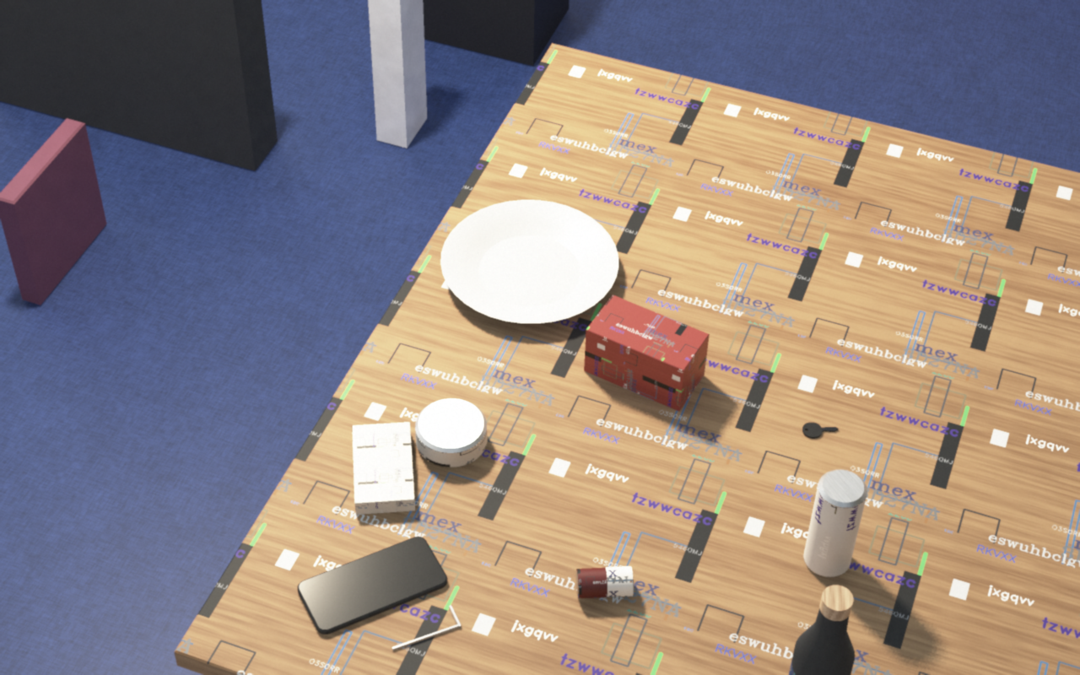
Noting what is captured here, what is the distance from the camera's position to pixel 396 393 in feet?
7.164

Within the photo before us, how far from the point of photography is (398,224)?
3739 millimetres

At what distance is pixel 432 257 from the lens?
235.0cm

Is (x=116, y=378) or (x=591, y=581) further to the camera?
(x=116, y=378)

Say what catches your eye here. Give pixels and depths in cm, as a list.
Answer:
- key [816, 429]: 215.1 cm

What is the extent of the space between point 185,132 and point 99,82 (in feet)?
0.697

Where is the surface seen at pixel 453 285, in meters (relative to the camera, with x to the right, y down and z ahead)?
(-0.111, -0.067, 2.284)

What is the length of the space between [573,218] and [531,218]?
56mm

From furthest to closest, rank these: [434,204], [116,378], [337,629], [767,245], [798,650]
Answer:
1. [434,204]
2. [116,378]
3. [767,245]
4. [337,629]
5. [798,650]

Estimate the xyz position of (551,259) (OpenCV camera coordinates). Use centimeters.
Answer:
(1.5, -10.3, 234.6)

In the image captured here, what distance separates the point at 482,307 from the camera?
2261mm

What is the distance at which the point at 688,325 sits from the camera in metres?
2.273

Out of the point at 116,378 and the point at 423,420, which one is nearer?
the point at 423,420

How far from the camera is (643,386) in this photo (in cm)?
217.4

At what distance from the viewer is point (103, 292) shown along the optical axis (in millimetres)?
3586

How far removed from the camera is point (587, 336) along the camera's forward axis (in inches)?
85.31

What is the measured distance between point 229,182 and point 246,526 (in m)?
0.934

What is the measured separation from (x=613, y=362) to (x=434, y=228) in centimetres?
161.2
